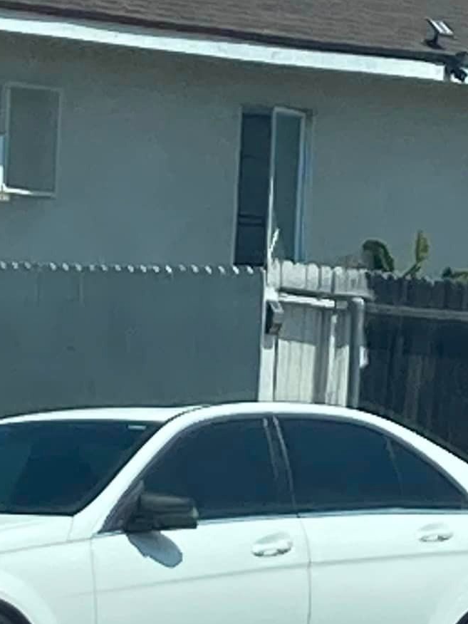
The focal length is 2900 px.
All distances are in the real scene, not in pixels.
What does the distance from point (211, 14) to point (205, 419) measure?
851cm

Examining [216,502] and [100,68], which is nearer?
[216,502]

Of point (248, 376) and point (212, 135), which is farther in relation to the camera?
point (212, 135)

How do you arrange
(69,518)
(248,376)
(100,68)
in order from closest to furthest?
(69,518)
(248,376)
(100,68)

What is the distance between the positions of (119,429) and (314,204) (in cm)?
927

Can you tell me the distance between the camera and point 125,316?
1748 cm

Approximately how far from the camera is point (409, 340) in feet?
58.3

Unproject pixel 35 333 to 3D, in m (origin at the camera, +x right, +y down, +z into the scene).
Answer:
(-1.25, 0.13, 18.23)

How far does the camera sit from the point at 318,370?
1727 centimetres

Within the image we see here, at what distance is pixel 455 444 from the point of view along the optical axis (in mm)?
17854

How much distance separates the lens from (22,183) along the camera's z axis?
68.1ft

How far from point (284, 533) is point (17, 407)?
5828 millimetres

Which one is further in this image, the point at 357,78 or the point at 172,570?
the point at 357,78

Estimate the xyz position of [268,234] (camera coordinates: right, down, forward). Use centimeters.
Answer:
(26, -58, 2166)

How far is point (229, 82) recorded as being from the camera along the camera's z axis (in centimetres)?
2151

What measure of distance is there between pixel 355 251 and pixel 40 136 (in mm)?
2771

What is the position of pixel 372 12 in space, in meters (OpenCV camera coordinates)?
(1.10, -2.38, 23.01)

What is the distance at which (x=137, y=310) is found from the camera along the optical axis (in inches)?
685

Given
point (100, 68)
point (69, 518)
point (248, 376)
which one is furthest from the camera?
point (100, 68)

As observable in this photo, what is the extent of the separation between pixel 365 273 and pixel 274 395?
3.96 ft

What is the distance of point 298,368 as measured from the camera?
17.1 m

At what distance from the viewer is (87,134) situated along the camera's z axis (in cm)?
2094

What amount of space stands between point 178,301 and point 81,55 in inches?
164
